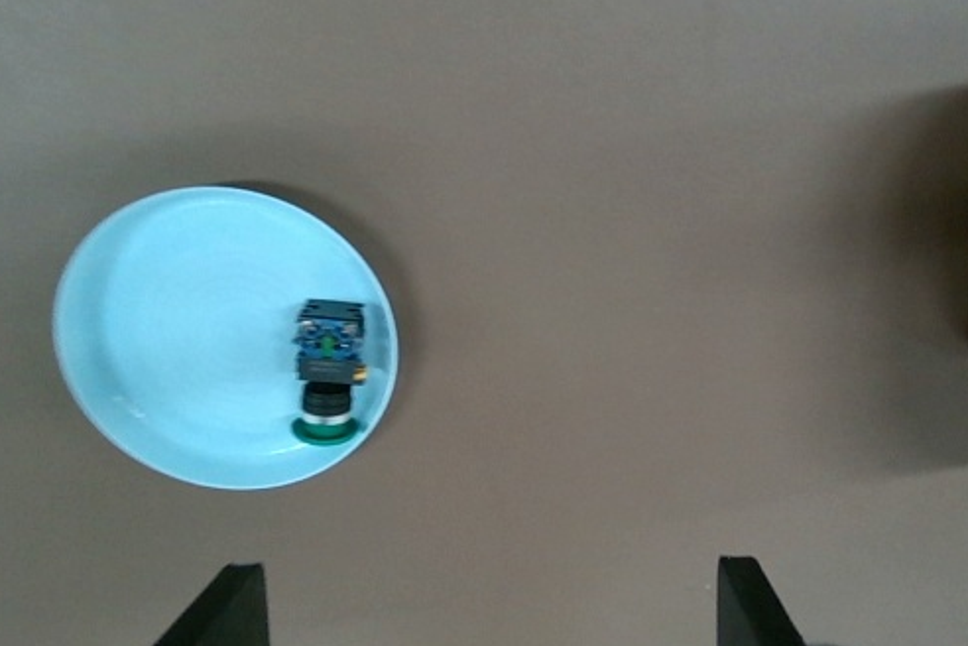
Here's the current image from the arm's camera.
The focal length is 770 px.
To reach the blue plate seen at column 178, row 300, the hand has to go left.
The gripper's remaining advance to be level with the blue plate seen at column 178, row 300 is 0.272 metres.
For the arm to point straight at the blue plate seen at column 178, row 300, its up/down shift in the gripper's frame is 0.030 metres up.
